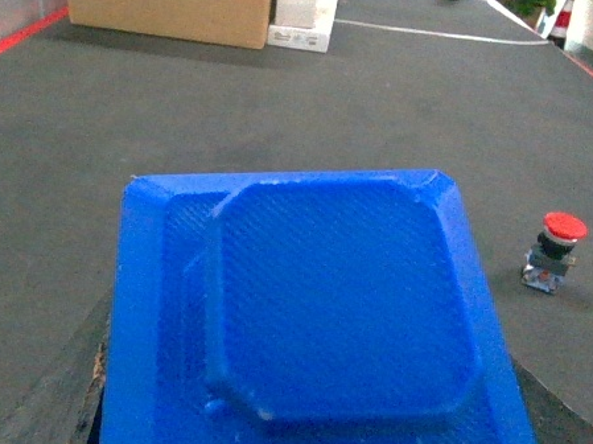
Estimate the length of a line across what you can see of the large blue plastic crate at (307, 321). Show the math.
Real size ≈ 4.8 cm
Edges: (112, 321), (497, 321)
Size in the image = 497 - 112 = 385 px
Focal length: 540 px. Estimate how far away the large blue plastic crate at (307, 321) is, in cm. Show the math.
Depth = focal length · real size / size in the image = 540 · 4.8 / 385 = 6.7 cm
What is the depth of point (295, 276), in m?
0.06
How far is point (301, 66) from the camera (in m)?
1.12
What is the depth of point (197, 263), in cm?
6.8
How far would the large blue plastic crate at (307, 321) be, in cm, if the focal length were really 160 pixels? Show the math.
Depth = focal length · real size / size in the image = 160 · 4.8 / 385 = 2.0 cm
